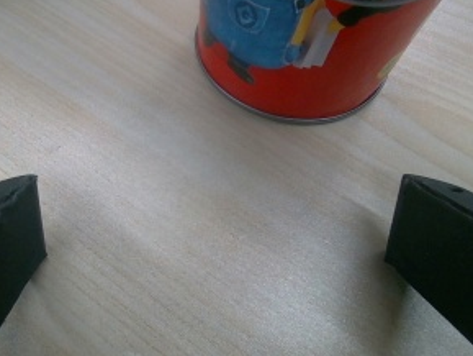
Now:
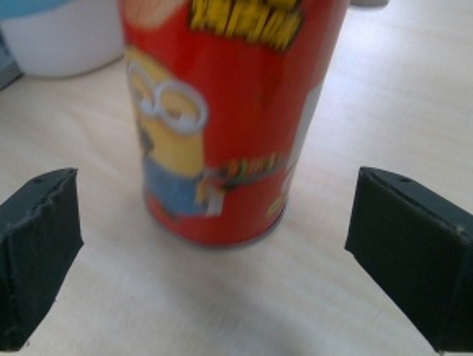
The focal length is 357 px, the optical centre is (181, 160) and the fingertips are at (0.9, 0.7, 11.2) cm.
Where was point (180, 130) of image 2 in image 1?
out of view
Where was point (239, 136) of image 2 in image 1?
out of view
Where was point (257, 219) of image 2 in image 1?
[365, 80]
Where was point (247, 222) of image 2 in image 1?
[352, 83]
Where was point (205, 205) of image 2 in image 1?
[304, 50]
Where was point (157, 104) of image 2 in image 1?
out of view
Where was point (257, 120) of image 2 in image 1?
out of view
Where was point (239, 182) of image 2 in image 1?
[375, 6]
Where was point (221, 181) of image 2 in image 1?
[348, 2]
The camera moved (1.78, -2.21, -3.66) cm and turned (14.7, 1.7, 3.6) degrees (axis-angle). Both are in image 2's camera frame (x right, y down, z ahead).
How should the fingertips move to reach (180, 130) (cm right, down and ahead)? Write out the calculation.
In image 1: out of view, so can't triangulate
Depth by eye ≈ 10.9 cm
Right of the camera = (x - centre x) · depth / focal length = (180 - 181) · 10.9 / 357 = 0.0 cm
Down from the camera = (y - centre y) · depth / focal length = (130 - 160) · 10.9 / 357 = -0.9 cm
Offset = (right, down, depth) - fingertips = (0.0, -0.9, 10.9) - (0.9, 0.7, 11.2) = (-0.9, -1.6, -0.3) cm
Between the fingers? maybe
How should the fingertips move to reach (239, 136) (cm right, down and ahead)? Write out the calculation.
In image 1: out of view, so can't triangulate
Depth by eye ≈ 10.6 cm
Right of the camera = (x - centre x) · depth / focal length = (239 - 181) · 10.6 / 357 = 1.7 cm
Down from the camera = (y - centre y) · depth / focal length = (136 - 160) · 10.6 / 357 = -0.7 cm
Offset = (right, down, depth) - fingertips = (1.7, -0.7, 10.6) - (0.9, 0.7, 11.2) = (0.8, -1.4, -0.6) cm
Between the fingers? maybe
